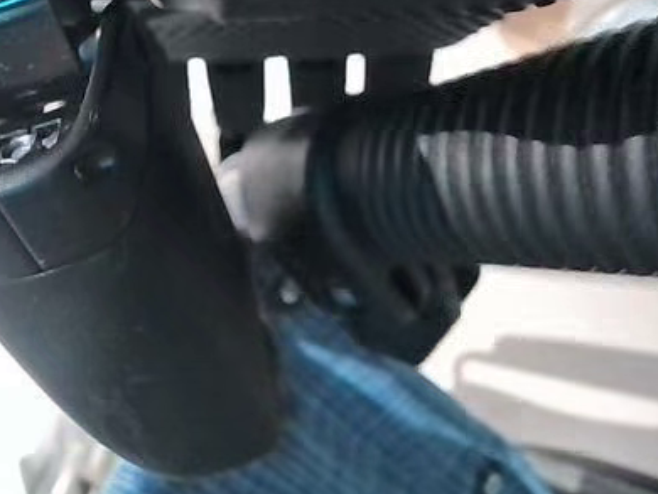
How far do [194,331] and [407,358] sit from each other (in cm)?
4.8

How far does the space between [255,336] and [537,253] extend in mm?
44

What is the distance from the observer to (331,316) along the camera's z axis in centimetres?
9.6

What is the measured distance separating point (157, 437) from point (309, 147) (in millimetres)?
53

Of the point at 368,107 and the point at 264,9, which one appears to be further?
the point at 368,107

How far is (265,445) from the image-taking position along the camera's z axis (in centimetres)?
9.6

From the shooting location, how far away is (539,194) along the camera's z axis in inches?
2.66

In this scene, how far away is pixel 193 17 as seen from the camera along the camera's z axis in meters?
0.067

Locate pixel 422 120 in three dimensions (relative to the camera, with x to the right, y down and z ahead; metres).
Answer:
(0.013, -0.018, 0.075)

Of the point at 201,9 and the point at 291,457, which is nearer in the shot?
the point at 201,9

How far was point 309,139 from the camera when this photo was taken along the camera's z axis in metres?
0.086

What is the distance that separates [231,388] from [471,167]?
0.162ft

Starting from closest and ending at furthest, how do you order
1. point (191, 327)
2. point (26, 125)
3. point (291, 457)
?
point (26, 125) < point (191, 327) < point (291, 457)

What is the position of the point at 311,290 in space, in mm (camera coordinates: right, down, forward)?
(-3, 8, 91)

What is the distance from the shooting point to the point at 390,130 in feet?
0.252

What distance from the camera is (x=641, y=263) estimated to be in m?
0.070

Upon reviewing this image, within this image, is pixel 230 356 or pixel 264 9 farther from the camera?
pixel 230 356

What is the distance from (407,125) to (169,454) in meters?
0.064

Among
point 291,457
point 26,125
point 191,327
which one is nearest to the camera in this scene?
point 26,125

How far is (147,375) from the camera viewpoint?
7.2 centimetres

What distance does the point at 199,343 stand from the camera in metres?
0.074

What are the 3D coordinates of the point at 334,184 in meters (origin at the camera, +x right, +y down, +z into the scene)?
(0.001, -0.010, 0.083)
